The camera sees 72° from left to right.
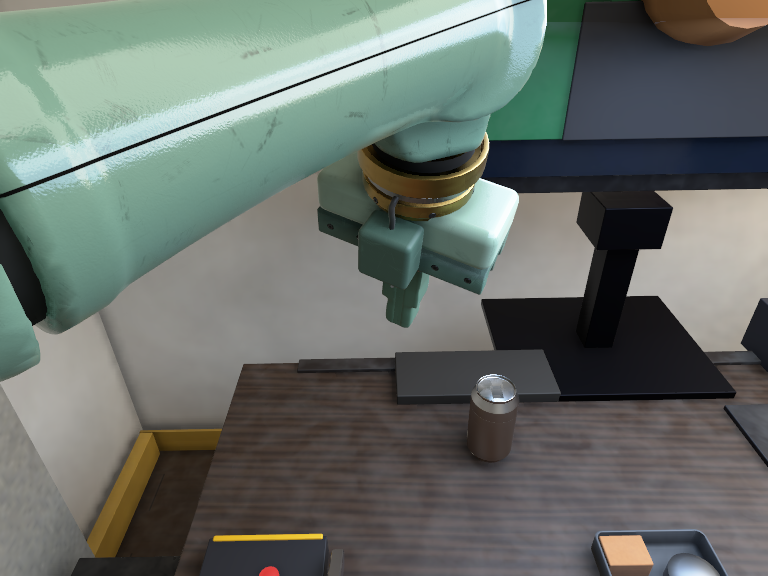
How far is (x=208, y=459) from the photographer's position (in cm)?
170.0

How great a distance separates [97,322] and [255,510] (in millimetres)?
1026

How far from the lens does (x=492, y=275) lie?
142.8 cm

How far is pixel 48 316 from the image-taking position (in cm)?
11.5

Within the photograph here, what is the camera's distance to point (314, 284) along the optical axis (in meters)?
1.438

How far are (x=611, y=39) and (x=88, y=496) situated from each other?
1573 mm

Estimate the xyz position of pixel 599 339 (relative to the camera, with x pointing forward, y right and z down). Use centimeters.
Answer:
(92.1, 37.7, 9.0)

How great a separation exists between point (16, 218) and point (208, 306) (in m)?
1.446

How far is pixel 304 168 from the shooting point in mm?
160

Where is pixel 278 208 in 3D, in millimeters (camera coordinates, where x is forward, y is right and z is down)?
(1316, -264, -199)

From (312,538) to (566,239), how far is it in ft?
3.370

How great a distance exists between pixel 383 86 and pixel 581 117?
585 mm

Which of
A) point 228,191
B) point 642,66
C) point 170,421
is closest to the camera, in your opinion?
point 228,191

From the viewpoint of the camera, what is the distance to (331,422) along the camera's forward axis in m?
0.814

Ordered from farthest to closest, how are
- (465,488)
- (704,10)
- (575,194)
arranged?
(575,194) > (465,488) > (704,10)

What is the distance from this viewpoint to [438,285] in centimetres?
144.3

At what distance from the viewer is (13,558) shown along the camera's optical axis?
775mm

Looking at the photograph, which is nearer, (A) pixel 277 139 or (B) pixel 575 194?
(A) pixel 277 139

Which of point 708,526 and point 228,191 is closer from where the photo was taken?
point 228,191

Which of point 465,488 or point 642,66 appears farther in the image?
point 465,488

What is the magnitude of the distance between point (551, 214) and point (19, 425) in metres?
1.180

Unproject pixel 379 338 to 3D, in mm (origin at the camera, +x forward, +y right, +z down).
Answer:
(1540, -13, 148)

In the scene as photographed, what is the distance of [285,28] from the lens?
14.1cm
